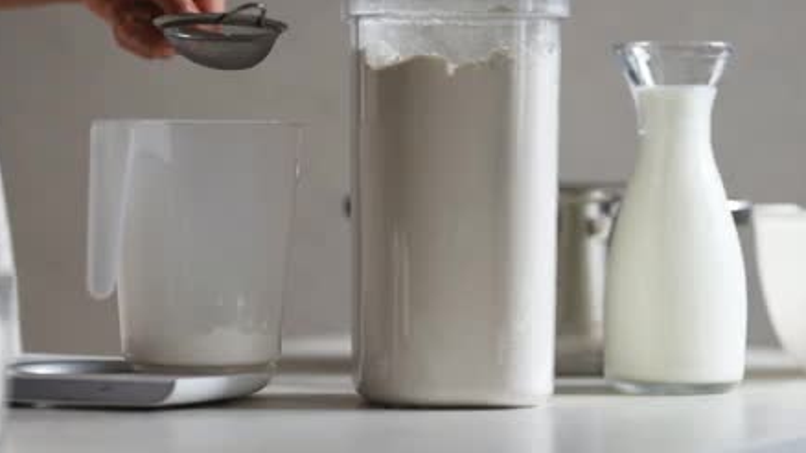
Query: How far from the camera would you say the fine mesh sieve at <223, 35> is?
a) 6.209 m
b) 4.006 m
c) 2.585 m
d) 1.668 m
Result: d
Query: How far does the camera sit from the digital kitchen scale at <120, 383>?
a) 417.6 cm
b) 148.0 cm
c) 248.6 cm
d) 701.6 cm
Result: b
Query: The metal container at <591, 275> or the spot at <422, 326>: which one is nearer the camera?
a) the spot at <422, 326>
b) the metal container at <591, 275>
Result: a
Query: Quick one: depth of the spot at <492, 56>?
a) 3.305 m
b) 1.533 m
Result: b
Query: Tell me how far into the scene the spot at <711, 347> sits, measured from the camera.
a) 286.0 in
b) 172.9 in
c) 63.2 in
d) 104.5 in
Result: c
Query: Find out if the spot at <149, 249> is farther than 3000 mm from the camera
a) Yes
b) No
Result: b
